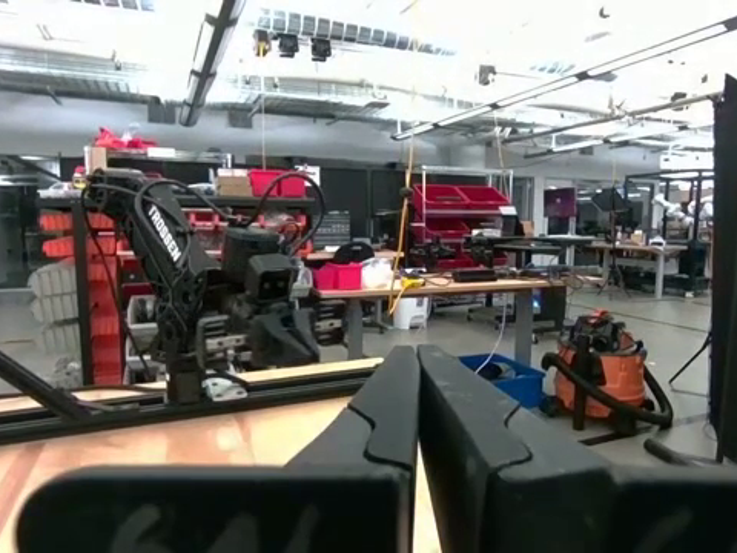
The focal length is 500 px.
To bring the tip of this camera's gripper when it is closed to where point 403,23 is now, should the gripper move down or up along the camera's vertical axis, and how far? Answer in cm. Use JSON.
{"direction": "up", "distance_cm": 221.1}

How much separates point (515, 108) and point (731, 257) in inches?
136.93

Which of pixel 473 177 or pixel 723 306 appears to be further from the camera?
pixel 473 177

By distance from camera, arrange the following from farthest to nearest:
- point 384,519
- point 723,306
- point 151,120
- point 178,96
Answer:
point 151,120, point 178,96, point 723,306, point 384,519

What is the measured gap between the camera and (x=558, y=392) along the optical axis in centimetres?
276.3

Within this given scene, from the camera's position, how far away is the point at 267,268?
56.1 centimetres

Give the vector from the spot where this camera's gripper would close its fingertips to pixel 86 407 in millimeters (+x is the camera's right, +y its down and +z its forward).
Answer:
(-386, 157, 547)

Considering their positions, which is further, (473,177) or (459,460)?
(473,177)

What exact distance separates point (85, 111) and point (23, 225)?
1377 mm

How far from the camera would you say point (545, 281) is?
2.87m

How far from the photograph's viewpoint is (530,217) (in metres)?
5.33

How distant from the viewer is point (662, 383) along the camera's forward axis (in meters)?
3.20

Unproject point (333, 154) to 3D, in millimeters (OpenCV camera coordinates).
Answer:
(-376, -1327, 5421)

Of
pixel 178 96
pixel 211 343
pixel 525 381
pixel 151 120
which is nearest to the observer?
pixel 211 343

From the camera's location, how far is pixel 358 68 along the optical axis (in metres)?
4.86

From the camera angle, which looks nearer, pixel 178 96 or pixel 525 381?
pixel 525 381

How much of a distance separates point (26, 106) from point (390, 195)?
153.88 inches

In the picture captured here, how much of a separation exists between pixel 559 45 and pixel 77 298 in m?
4.57

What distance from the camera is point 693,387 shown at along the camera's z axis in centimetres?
320.1

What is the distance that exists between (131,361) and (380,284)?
48.02 inches

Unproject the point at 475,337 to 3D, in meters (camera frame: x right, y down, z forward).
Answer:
(0.894, 0.509, 4.180)

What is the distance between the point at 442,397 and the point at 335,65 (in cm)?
518.0

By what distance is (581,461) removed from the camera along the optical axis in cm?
5.7

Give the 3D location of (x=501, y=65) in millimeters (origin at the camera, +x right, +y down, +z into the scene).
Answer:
(1346, -2139, 5040)

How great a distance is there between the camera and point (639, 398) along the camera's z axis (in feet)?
8.56

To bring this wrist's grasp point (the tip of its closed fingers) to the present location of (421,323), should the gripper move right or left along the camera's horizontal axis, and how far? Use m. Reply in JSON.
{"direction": "right", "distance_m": 0.484}

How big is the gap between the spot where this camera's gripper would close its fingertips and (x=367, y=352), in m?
3.65
